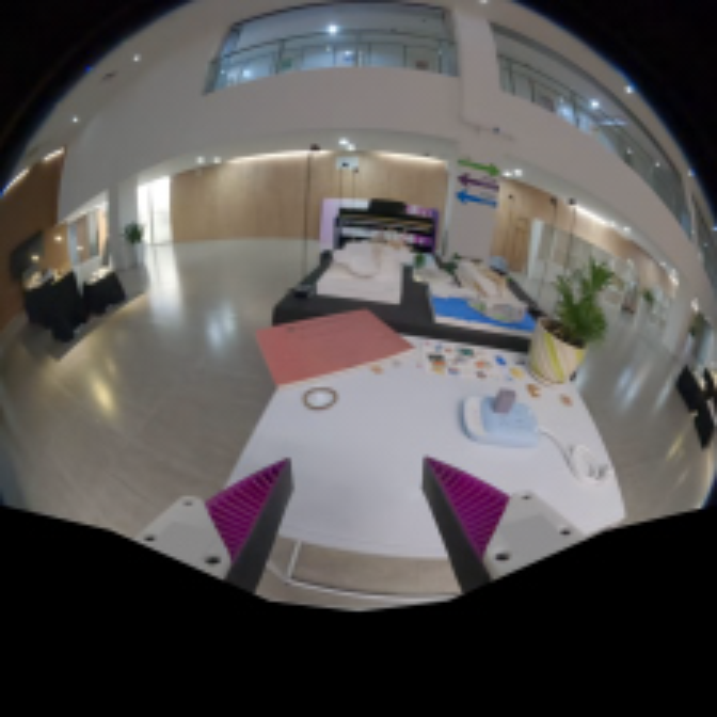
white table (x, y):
[385, 433]
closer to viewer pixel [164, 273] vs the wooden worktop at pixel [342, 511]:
Wooden worktop not visible.
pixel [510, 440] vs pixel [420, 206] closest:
Pixel [510, 440].
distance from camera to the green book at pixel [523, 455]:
Can't see any green book.
